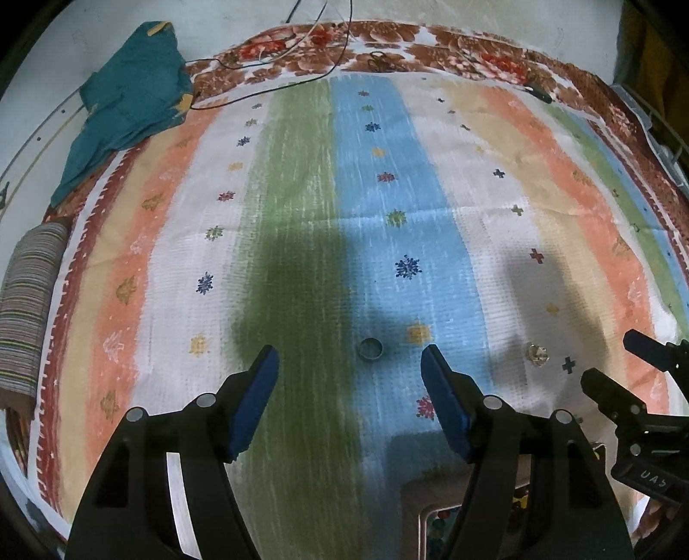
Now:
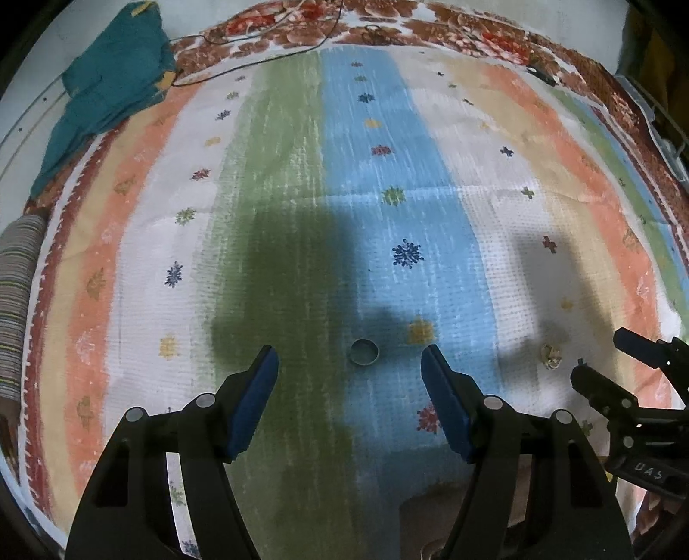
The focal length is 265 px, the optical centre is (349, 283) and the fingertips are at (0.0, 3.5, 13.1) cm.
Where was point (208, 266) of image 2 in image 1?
[237, 276]
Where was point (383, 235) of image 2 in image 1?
[387, 252]
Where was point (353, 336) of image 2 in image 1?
[362, 335]
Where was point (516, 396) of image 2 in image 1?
[506, 391]
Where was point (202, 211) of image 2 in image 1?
[230, 229]
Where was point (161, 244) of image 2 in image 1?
[191, 257]
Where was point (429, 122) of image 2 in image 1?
[428, 149]
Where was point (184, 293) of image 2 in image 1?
[214, 299]
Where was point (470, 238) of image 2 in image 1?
[462, 252]
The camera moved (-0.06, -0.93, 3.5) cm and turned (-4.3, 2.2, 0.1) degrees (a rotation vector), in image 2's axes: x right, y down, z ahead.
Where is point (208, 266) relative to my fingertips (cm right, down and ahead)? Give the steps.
Same point in image 1: (237, 276)
Lens distortion: too large to triangulate
Depth by eye ≈ 18.8 cm
Right of the camera ≈ -11.1 cm
Down from the camera ≈ -1.4 cm
Offset = (right, down, depth) - fingertips = (-11.1, -1.4, 18.8) - (0.0, 3.5, 13.1) = (-11.1, -4.9, 5.7) cm
Between the fingers? no
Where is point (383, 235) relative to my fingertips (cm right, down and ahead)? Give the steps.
Same point in image 1: (387, 252)
Lens distortion: small
Without the rotation = (387, 252) rotated by (4.3, -2.2, -0.1) degrees = (377, 232)
Disparity in x = 377 - 383 = -6 px, too small to triangulate
Depth by eye ≈ 20.0 cm
Right of the camera = (x - centre x) × depth / focal length = (383 - 349) × 20.0 / 265 = 2.6 cm
Down from the camera = (y - centre y) × depth / focal length = (235 - 283) × 20.0 / 265 = -3.6 cm
Offset = (right, down, depth) - fingertips = (2.6, -3.6, 20.0) - (0.0, 3.5, 13.1) = (2.6, -7.1, 6.9) cm
Between the fingers? no
